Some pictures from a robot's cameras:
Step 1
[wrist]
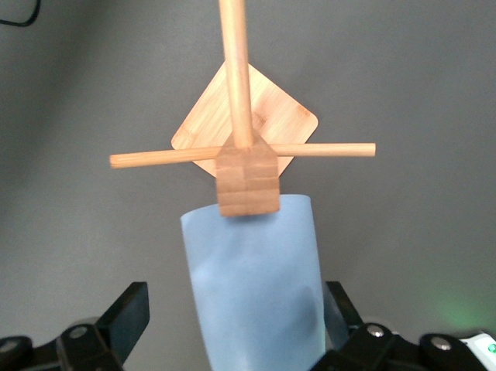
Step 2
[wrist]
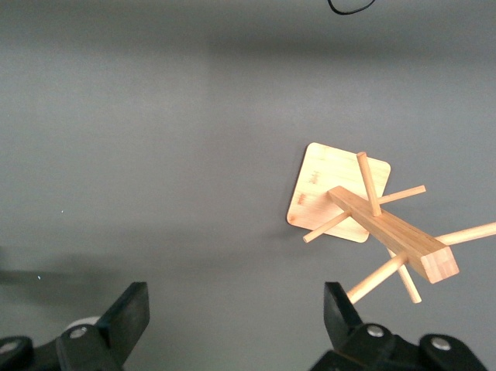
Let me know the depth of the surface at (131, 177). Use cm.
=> 58.3 centimetres.
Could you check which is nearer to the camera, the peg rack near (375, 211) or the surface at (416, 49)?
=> The peg rack near (375, 211).
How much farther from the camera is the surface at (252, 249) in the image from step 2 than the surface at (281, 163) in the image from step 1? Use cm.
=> 12.9 centimetres.
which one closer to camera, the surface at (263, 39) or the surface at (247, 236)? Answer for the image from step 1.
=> The surface at (247, 236).
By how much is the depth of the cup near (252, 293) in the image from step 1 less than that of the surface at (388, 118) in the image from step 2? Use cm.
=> 40.7 centimetres.
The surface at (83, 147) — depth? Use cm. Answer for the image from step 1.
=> 45.4 centimetres.
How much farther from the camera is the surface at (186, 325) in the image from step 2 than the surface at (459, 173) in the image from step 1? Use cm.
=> 14.1 centimetres.
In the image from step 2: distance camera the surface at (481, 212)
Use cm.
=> 57.6 centimetres.
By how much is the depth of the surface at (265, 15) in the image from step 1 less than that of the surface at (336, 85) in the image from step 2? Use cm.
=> 13.1 centimetres.
